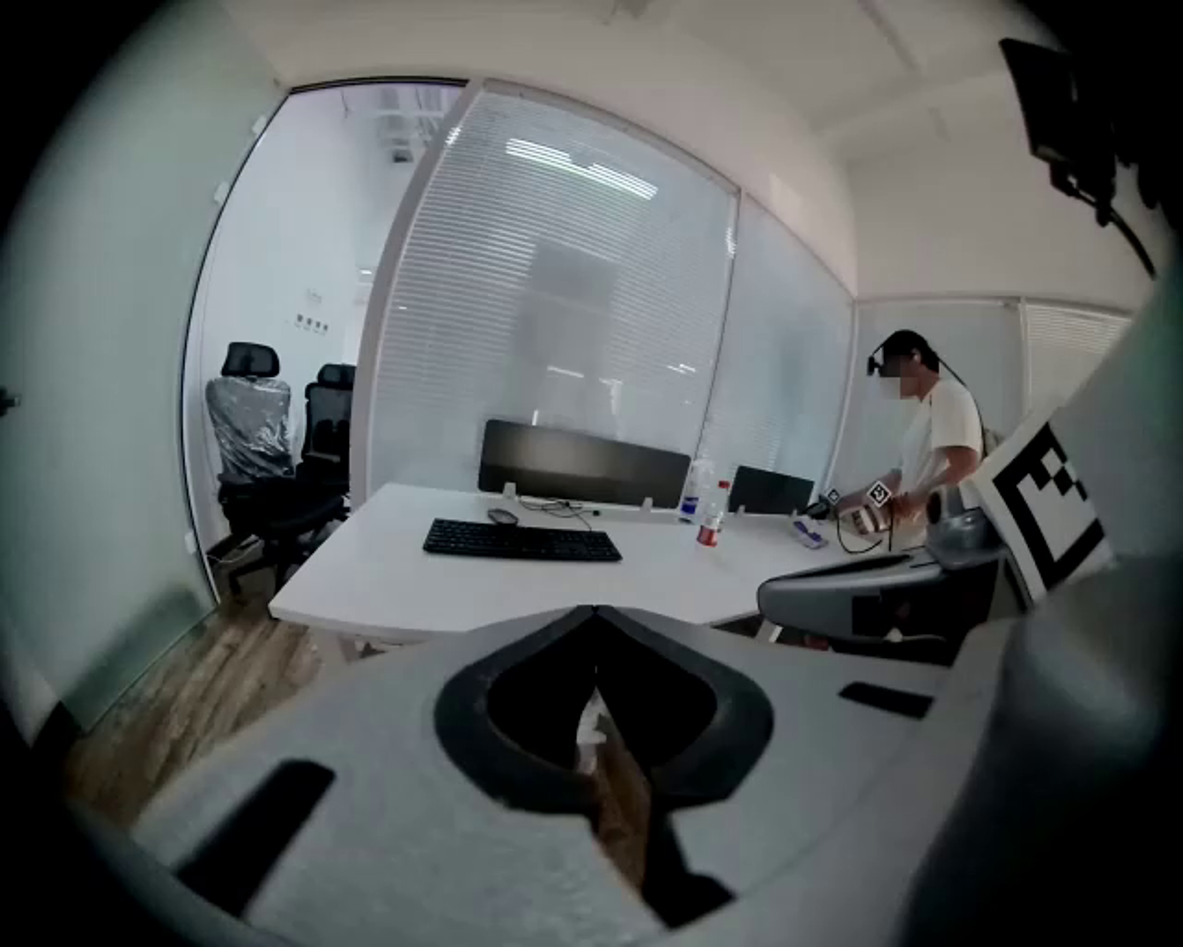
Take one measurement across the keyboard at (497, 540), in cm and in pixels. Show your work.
Physical size ≈ 43.5 cm
Edges: (428, 535), (616, 549)
Size in pixels = √((616 - 428)² + (549 - 535)²) = 189 px
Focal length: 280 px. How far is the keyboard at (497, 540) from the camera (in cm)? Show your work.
Distance = focal length · physical size / size in pixels = 280 · 43.5 / 189 = 64.4 cm
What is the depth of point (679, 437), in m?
1.12
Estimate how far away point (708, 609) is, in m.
0.53
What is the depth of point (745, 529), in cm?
112.8
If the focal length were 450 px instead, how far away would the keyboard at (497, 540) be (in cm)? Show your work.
Distance = focal length · physical size / size in pixels = 450 · 43.5 / 189 = 103.6 cm
